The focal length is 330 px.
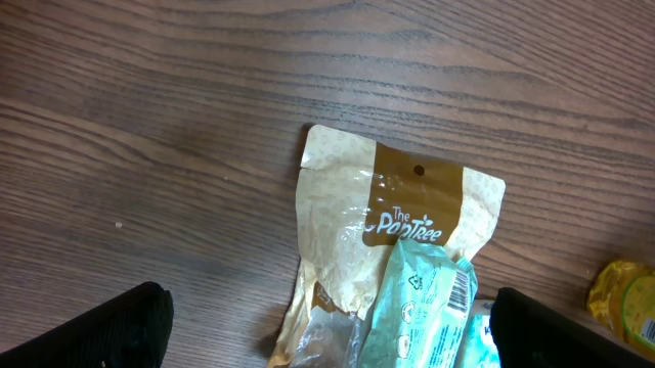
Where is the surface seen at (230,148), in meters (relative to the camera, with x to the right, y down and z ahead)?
(-0.063, -0.024, 0.214)

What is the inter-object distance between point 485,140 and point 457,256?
85 mm

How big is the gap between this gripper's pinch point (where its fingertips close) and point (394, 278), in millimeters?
108

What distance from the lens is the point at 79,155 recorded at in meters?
0.203

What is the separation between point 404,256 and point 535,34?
0.177 metres

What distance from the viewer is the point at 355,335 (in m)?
0.210

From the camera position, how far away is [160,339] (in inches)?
3.73

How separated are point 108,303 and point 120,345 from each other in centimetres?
1.0

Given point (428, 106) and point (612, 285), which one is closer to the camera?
point (428, 106)

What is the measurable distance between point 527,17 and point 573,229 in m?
0.166

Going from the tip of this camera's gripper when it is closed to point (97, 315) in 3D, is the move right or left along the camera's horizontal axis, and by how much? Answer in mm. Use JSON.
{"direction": "left", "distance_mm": 49}

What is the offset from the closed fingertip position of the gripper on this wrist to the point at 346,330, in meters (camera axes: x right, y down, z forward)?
(0.012, 0.061, 0.121)

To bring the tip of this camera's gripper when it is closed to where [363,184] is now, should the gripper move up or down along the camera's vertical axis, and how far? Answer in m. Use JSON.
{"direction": "up", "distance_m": 0.034}

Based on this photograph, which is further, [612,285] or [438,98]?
[612,285]

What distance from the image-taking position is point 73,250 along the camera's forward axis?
21.5 cm

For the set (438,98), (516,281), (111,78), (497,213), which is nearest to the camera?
(111,78)

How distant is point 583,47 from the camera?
0.760ft

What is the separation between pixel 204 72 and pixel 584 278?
1.094 ft

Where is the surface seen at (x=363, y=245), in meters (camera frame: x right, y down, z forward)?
(0.021, 0.036, 0.198)

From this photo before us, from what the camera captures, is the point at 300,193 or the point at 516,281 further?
the point at 516,281

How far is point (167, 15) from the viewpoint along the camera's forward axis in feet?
0.635

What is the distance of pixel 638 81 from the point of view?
243 millimetres

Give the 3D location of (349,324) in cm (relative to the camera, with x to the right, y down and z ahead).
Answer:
(1.3, 9.0, 21.4)

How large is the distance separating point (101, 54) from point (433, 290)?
24.4 cm

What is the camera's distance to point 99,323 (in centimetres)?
7.0

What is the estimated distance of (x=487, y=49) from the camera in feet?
0.732

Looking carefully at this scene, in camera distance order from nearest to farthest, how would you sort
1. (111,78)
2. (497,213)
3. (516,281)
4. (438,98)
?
(111,78) → (438,98) → (497,213) → (516,281)
